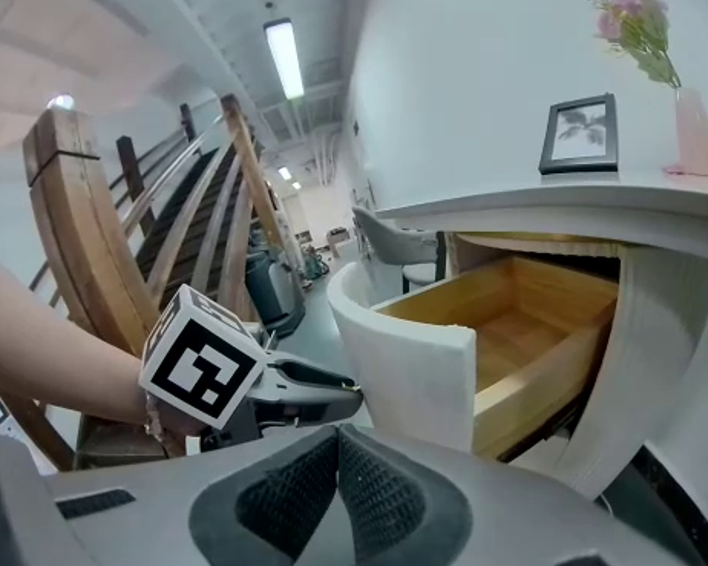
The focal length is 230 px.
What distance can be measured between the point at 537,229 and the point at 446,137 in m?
1.295

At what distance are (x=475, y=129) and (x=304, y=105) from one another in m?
3.074

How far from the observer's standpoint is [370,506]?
0.224 feet

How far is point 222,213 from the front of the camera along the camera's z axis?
1303 mm

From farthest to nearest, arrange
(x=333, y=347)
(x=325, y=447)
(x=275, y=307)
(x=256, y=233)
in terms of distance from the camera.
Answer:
1. (x=256, y=233)
2. (x=275, y=307)
3. (x=333, y=347)
4. (x=325, y=447)

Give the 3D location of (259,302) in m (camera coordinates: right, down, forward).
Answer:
(-0.779, 0.157, 1.823)

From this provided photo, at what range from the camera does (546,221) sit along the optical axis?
0.334ft

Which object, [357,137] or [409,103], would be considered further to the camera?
[357,137]

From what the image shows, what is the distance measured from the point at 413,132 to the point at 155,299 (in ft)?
5.671

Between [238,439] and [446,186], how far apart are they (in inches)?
58.38

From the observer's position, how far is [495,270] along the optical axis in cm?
35.7

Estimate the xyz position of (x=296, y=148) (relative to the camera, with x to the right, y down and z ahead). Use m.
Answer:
(-1.017, -2.499, 3.940)

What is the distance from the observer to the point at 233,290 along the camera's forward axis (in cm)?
138.2

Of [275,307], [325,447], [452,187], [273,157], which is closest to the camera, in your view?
[325,447]

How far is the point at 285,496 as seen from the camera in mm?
60

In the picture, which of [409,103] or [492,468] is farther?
[409,103]

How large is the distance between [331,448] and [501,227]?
15.4 centimetres

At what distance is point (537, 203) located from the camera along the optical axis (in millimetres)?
97

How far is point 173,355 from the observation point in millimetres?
122

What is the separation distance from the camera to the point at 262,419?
0.168 m

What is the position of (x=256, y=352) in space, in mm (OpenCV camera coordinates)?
(-67, 47, 148)

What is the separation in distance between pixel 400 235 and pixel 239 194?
185.7cm

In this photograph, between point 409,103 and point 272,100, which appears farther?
point 272,100
